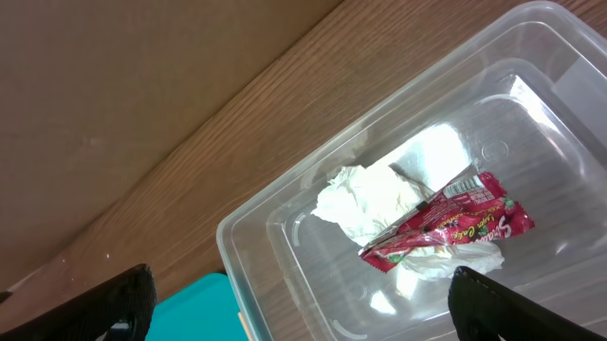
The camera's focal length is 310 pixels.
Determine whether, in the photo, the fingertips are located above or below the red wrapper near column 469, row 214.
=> Below.
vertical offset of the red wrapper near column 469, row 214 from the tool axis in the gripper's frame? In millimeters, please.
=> 65 millimeters down.
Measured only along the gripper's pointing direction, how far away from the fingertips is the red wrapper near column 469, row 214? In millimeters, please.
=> Approx. 139 millimeters.
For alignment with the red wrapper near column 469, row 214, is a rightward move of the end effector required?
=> Yes.
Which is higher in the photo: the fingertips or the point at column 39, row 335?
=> The fingertips.
